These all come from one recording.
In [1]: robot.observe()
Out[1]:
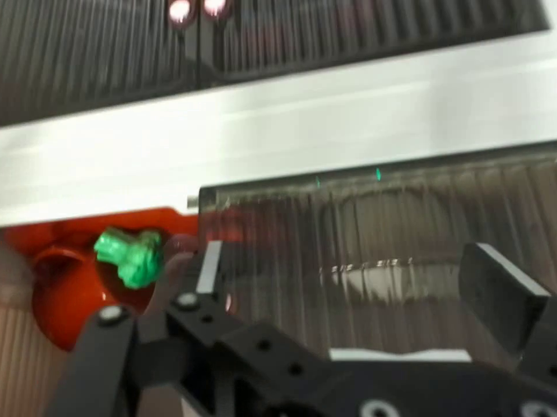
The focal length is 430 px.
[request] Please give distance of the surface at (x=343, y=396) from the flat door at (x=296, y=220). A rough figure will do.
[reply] 163 millimeters.
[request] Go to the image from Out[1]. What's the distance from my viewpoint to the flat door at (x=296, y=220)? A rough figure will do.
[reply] 235 millimeters.
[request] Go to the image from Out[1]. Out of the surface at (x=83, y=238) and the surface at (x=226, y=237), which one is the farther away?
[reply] The surface at (x=83, y=238).
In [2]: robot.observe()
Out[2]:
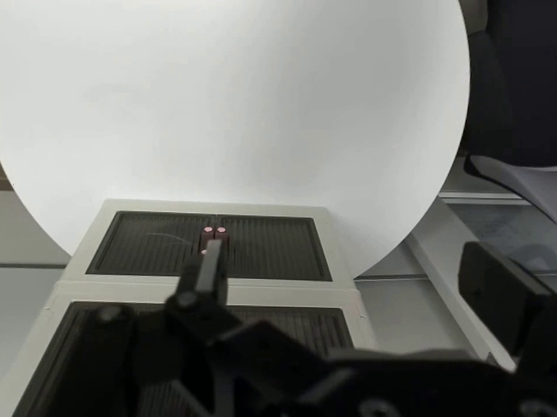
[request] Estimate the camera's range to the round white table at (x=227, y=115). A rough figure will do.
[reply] 801 millimeters.
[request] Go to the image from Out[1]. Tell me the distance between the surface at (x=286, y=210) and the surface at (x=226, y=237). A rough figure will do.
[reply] 37 millimeters.
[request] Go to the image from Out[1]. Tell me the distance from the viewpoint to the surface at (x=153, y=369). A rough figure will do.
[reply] 109 millimeters.
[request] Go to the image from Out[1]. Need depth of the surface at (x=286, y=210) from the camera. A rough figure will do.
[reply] 237 millimeters.
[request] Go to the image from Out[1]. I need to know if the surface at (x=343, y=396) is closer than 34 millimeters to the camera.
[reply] No.
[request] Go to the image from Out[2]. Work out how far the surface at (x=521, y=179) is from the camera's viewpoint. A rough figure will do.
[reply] 1048 millimeters.
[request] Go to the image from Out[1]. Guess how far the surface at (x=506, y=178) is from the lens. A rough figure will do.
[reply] 224 millimeters.
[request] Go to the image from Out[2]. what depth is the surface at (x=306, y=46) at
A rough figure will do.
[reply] 753 millimeters.
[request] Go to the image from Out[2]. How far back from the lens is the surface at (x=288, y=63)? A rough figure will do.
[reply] 765 millimeters.
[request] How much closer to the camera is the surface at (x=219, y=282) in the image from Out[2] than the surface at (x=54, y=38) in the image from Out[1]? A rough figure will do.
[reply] 188 millimeters.
